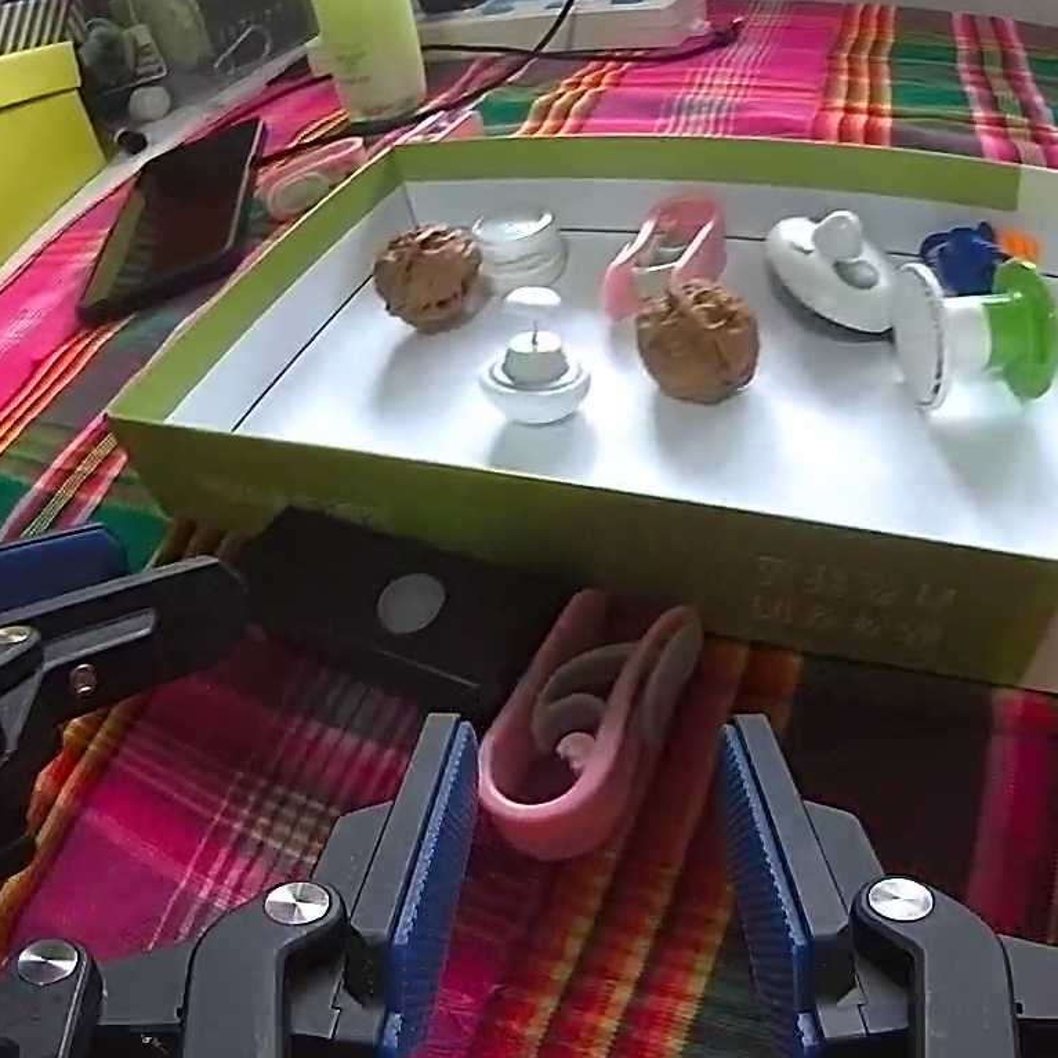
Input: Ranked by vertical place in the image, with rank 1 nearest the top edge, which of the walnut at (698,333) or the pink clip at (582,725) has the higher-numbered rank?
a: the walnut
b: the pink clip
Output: b: the pink clip
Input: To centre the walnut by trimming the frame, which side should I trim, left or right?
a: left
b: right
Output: a: left
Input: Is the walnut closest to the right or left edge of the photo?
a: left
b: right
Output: b: right
